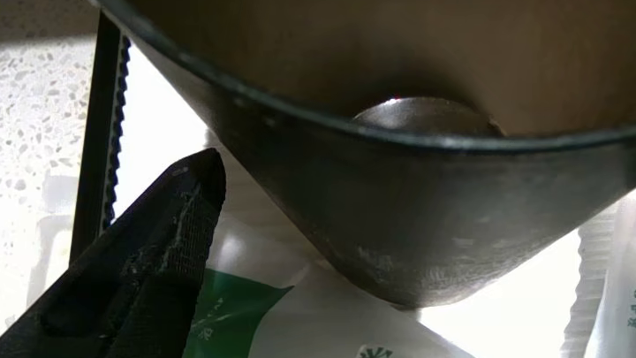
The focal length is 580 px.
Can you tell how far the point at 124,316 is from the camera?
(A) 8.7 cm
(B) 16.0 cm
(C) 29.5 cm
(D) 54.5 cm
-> A
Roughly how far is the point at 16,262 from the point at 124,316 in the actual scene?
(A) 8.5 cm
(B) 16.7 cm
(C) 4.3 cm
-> B
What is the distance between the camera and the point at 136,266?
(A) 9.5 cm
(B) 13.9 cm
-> A
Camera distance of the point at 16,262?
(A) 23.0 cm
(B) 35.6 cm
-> A
